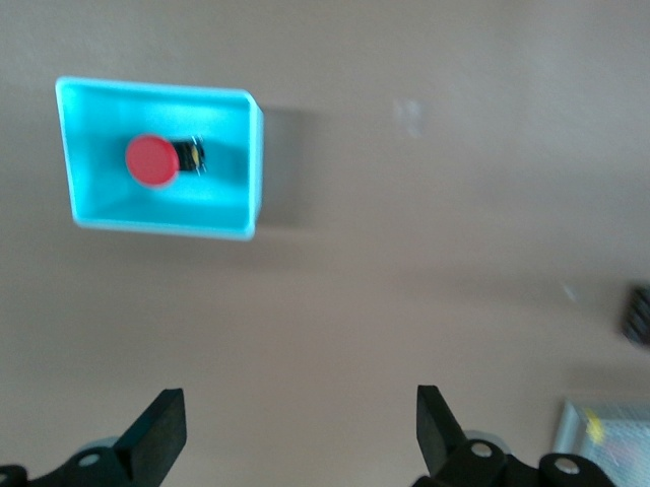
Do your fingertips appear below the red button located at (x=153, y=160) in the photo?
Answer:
Yes.
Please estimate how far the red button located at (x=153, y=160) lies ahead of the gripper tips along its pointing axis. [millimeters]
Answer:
About 128 mm.
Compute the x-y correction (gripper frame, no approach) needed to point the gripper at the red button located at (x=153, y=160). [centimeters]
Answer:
Shift 11.5 cm left and 11.4 cm up.
